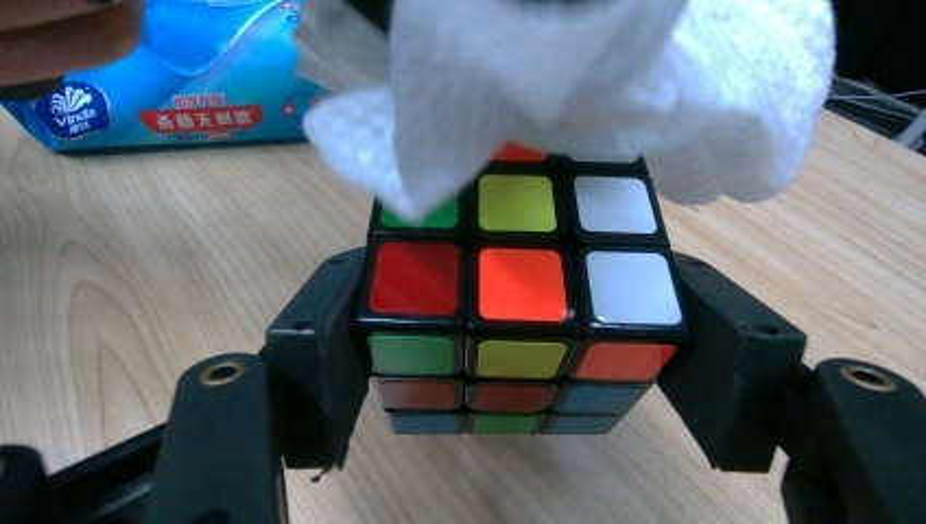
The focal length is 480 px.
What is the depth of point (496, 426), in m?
0.115
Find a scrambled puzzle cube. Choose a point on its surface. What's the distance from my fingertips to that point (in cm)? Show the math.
Where the fingertips would meet: at (499, 289), depth ≈ 11.2 cm
Scrambled puzzle cube: at (523, 287), depth ≈ 8.1 cm
Forward = object depth - fingertip depth = 8.1 - 11.2 = -3.1 cm
Right of the fingertips ≈ 0.1 cm
Down from the fingertips ≈ -0.2 cm
Distance = √(forward² + right² + down²) = √((-3.1)² + 0.1² + (-0.2)²) = 3.1 cm
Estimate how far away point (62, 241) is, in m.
0.222
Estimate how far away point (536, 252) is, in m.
0.085
